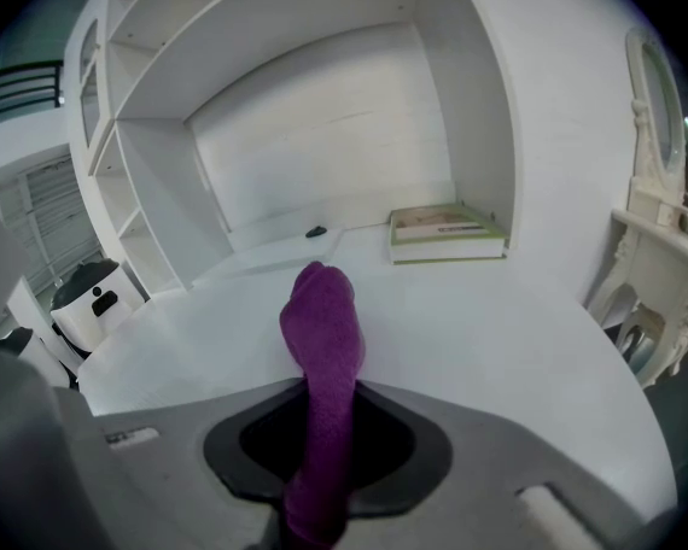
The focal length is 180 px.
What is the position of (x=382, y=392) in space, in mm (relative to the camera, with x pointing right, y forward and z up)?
(20, 80, -59)

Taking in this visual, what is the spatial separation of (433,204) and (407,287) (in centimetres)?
31.6

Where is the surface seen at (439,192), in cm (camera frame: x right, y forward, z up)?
(23.3, 40.0, 20.3)

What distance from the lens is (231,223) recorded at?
1.786 feet

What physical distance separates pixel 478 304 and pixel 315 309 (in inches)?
6.11

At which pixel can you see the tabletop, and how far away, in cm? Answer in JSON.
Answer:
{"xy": [500, 339], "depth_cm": 11.5}

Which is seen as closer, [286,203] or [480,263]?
[480,263]

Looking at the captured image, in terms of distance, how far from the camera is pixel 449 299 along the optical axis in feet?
0.552

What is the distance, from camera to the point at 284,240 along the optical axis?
49.3 centimetres

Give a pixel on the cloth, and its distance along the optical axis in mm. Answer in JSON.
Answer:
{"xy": [321, 322], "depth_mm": 99}

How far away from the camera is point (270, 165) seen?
1.443ft

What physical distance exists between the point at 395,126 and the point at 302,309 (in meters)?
0.471

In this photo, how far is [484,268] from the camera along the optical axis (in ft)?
0.646

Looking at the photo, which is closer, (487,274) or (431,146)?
(487,274)

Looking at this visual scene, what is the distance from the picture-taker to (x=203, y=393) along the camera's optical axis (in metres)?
0.123

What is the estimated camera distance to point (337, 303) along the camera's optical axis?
0.338ft

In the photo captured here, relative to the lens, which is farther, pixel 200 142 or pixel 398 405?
pixel 200 142

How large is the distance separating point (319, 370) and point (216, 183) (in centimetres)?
65.9

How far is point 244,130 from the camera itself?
39.4cm
